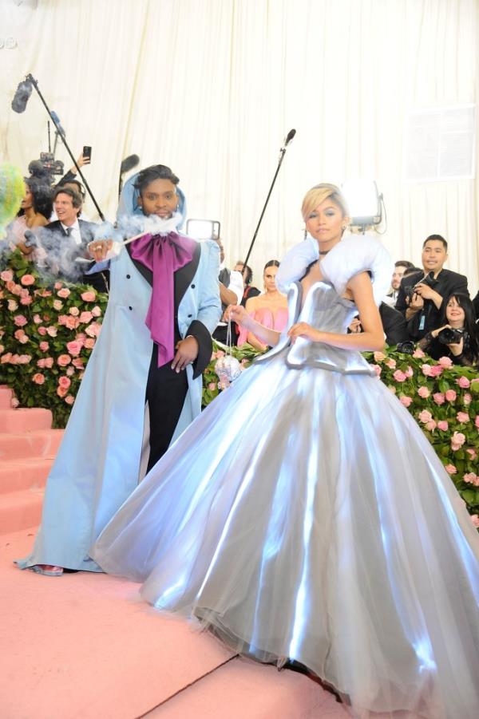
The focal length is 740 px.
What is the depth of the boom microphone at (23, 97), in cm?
639.1
